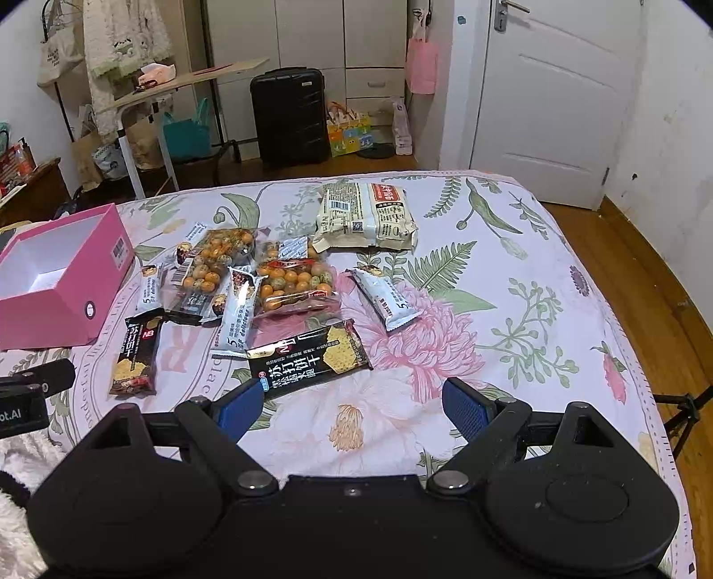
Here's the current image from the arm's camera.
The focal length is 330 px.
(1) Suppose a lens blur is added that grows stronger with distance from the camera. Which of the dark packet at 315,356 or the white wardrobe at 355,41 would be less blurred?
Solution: the dark packet
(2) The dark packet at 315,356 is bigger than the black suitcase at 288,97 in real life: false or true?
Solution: false
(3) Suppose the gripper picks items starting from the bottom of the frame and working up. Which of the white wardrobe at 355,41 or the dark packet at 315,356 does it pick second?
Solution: the white wardrobe
